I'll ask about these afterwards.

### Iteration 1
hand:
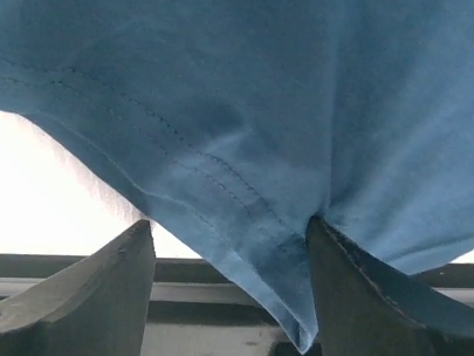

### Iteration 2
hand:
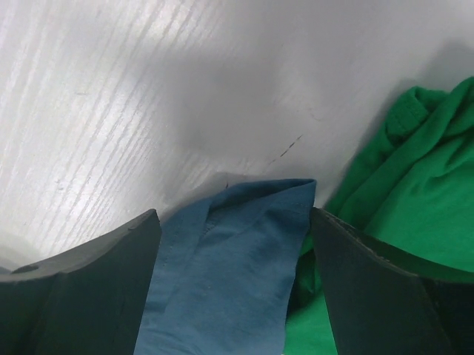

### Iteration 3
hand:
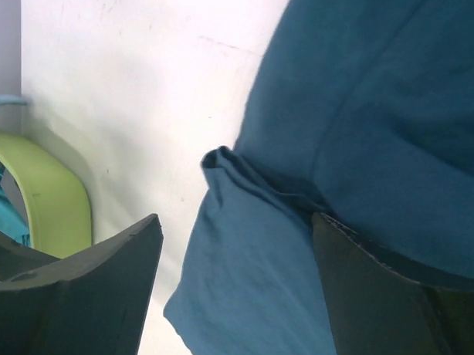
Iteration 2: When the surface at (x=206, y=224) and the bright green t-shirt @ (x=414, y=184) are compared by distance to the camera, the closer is the bright green t-shirt @ (x=414, y=184).
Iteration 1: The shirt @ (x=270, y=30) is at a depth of eleven centimetres.
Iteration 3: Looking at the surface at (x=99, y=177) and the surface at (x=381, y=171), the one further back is the surface at (x=99, y=177).
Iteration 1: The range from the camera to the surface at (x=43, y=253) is sixteen centimetres.
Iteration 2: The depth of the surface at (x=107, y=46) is thirteen centimetres.
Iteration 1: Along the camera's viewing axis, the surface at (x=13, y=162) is fourteen centimetres out.
